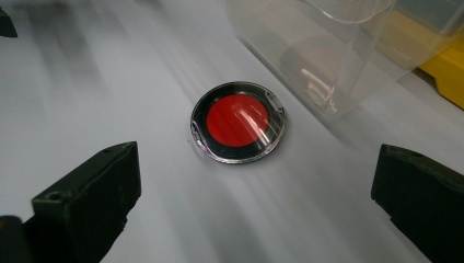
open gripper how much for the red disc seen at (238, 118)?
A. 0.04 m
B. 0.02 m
A. 0.04 m
